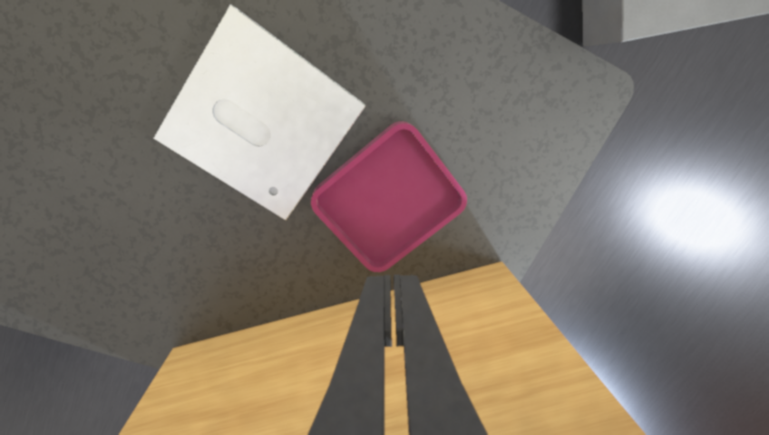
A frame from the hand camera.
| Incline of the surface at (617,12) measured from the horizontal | 90° |
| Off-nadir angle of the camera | 20° |
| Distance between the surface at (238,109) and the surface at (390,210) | 10.1 centimetres |
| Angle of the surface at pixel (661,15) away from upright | 90° |
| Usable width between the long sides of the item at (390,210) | 5.9 centimetres |
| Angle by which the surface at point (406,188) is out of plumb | 90° |
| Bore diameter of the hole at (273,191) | 0.5 centimetres |
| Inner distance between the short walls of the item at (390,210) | 6.8 centimetres |
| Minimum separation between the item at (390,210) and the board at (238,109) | 0.4 centimetres |
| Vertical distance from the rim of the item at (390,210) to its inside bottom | 0.8 centimetres |
